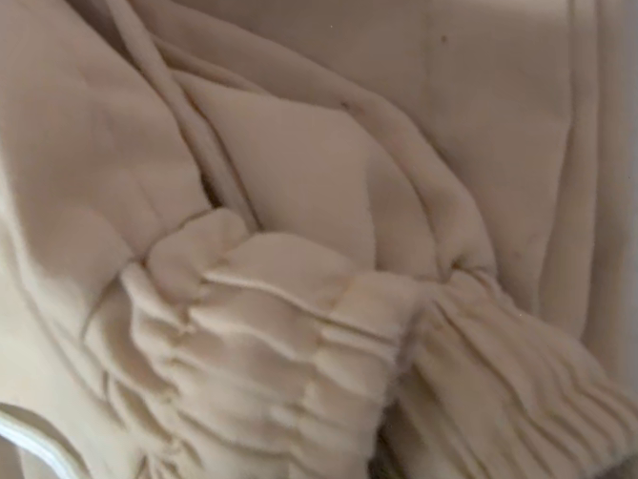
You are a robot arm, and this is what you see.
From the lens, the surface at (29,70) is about 107 mm away.
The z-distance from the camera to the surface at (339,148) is 113 mm.
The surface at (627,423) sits 89 mm from the camera.
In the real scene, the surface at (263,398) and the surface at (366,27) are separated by 67 mm, point to point.
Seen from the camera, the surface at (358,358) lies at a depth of 85 mm.
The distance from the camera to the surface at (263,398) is 87 mm.
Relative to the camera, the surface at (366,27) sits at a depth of 118 mm.
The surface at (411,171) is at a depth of 115 mm.
